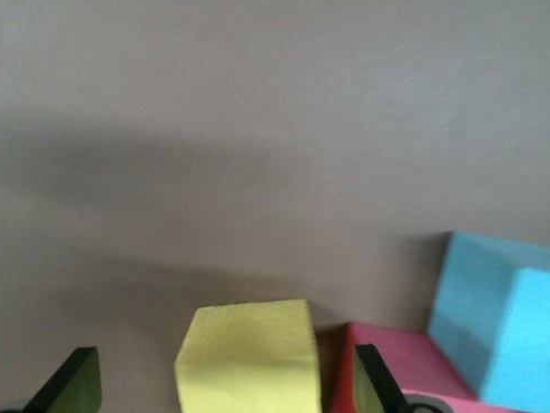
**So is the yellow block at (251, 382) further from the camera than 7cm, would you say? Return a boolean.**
True

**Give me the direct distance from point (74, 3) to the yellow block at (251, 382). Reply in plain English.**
My estimate is 19.4cm.

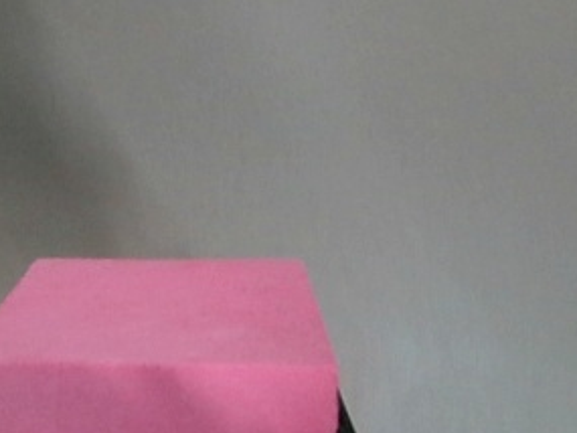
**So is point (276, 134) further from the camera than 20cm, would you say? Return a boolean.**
True

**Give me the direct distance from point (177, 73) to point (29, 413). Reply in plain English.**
My estimate is 22.4cm.

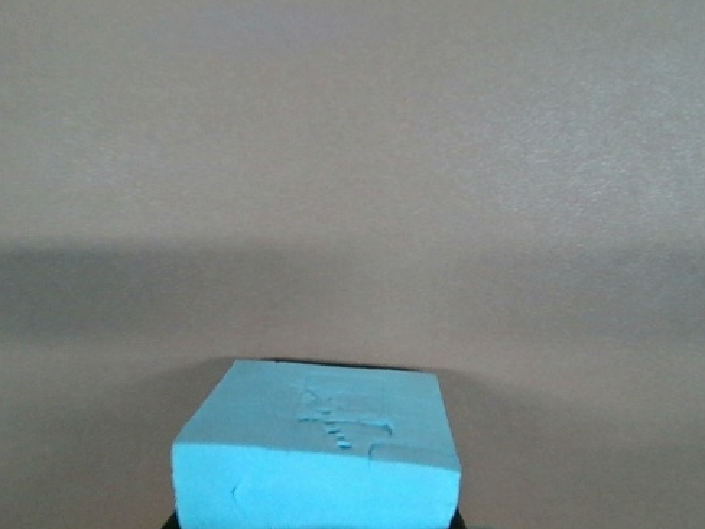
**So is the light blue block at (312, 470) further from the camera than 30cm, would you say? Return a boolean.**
False

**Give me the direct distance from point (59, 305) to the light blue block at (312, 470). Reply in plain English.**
My estimate is 11.5cm.

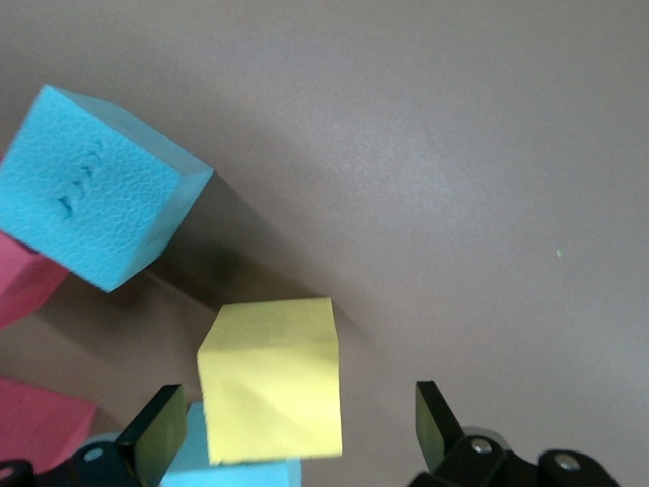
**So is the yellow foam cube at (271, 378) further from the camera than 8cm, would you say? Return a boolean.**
True

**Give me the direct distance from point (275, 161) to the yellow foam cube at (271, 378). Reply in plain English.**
My estimate is 11.0cm.

